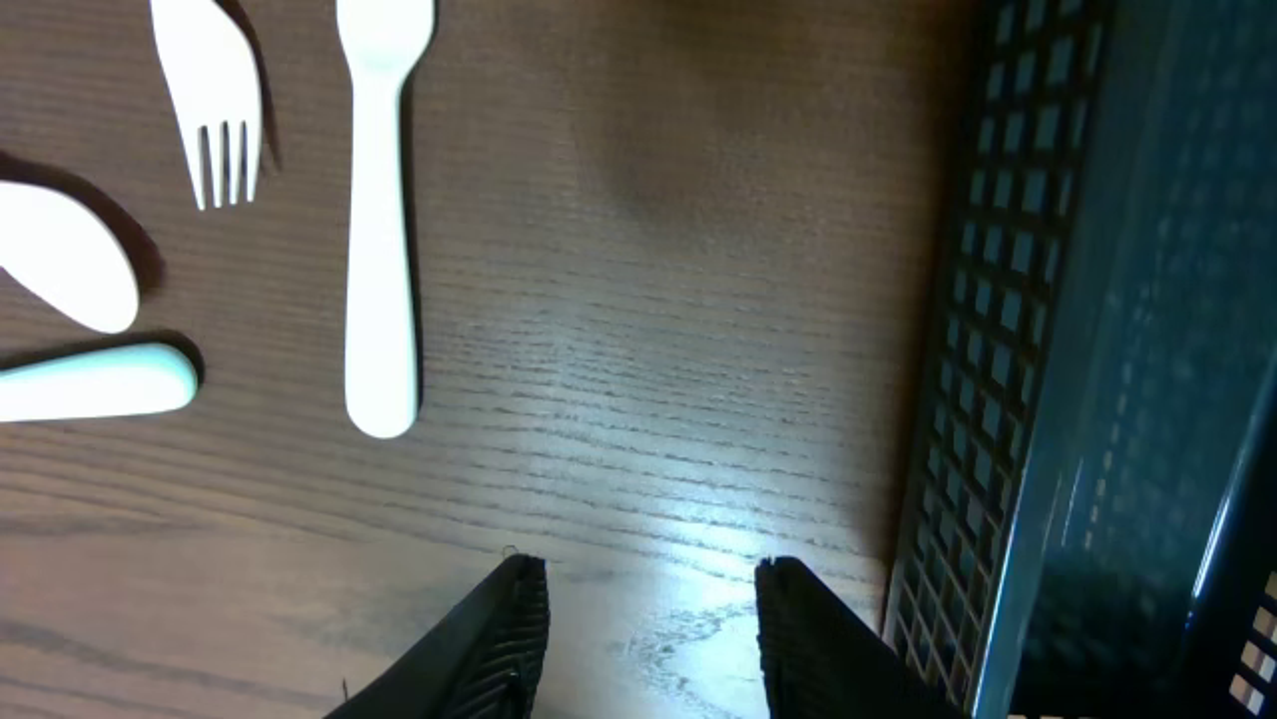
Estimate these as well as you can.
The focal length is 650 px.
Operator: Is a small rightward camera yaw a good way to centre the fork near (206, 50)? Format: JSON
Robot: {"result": "no"}
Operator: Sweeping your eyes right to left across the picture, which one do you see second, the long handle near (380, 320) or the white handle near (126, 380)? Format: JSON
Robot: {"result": "the white handle"}
